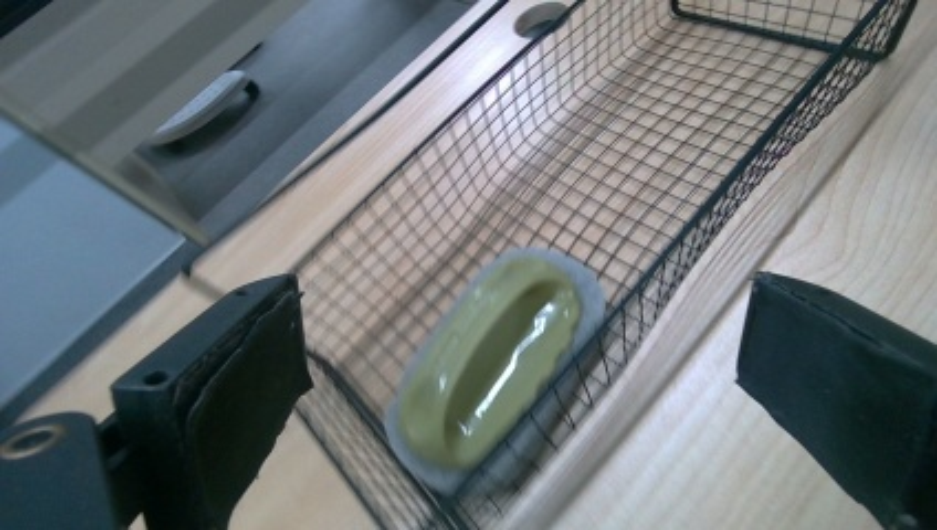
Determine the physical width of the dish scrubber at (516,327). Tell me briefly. About 5.7 cm, judging by the image.
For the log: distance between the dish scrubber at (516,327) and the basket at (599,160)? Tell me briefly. Somewhere around 14.4 cm.
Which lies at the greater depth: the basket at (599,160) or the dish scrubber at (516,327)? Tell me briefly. Looks like the basket.
